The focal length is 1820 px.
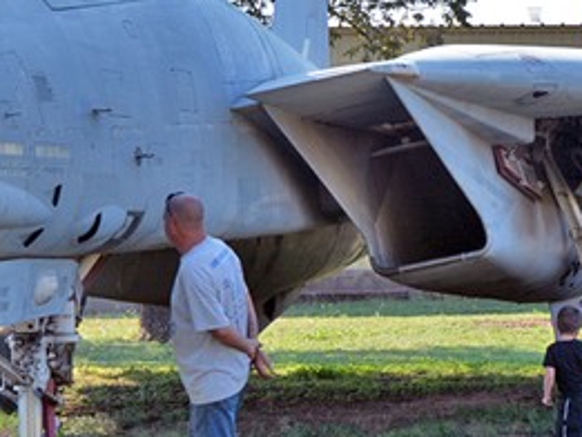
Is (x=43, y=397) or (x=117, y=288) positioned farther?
(x=117, y=288)

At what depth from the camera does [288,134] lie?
37.9 feet

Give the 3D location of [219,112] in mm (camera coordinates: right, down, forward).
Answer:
(-424, -633, 10921)

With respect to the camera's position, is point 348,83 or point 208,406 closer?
point 208,406

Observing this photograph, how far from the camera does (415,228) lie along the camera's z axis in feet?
44.3

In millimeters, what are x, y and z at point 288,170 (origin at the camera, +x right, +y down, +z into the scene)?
(-13, -318, 12096)

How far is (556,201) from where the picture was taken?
535 inches

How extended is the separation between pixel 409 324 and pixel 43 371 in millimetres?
19746

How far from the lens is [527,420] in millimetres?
13584

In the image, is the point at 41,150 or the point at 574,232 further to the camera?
the point at 574,232

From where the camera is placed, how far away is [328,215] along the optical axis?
12.9 m

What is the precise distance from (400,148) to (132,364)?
8547 mm

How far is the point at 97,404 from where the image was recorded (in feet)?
51.8

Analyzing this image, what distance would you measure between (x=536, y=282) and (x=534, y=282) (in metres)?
0.04

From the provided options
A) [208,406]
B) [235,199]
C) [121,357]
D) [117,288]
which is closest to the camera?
[208,406]

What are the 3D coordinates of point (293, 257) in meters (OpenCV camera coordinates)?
(0.02, 0.31, 14.33)

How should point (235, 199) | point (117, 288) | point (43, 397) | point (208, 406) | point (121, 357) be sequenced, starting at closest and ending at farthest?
point (208, 406) → point (43, 397) → point (235, 199) → point (117, 288) → point (121, 357)

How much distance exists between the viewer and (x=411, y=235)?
43.9 ft

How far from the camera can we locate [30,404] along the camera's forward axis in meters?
9.26

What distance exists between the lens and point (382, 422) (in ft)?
45.1

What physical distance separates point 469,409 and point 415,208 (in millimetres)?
1919

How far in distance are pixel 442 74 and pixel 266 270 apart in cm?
318

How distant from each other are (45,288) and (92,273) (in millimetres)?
1837
